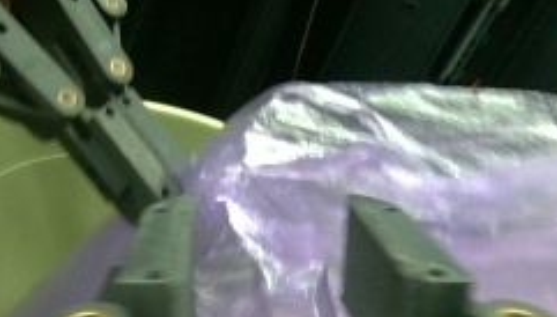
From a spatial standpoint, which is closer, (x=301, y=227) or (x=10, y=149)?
(x=301, y=227)

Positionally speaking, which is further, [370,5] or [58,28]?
[370,5]

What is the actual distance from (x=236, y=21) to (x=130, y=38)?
326 millimetres

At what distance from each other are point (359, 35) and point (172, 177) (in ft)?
5.00

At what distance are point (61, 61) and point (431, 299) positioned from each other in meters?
0.12

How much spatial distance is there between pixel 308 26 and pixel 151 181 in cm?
150.3

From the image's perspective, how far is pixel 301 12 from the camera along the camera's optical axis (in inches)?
61.03

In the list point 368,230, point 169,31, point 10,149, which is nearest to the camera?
point 368,230

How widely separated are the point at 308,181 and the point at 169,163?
49 millimetres

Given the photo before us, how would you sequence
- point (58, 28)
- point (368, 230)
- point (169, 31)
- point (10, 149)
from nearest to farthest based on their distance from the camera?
1. point (368, 230)
2. point (58, 28)
3. point (10, 149)
4. point (169, 31)

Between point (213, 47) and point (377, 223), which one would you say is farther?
point (213, 47)

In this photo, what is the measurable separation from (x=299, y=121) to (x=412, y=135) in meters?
0.03

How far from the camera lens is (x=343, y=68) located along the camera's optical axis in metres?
1.64

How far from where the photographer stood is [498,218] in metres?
0.11

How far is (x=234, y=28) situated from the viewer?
155.4cm

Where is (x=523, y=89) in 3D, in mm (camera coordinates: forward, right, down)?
(1789, 810, -227)

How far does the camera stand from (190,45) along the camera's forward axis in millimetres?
1520

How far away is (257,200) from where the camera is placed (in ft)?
0.34

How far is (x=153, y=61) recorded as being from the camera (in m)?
1.48

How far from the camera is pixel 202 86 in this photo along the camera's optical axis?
5.299ft

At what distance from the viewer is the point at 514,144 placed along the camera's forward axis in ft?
0.41

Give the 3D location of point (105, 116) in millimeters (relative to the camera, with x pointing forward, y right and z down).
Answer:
(134, -47, -11)

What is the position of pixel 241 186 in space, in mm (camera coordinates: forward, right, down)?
(107, -8, 6)
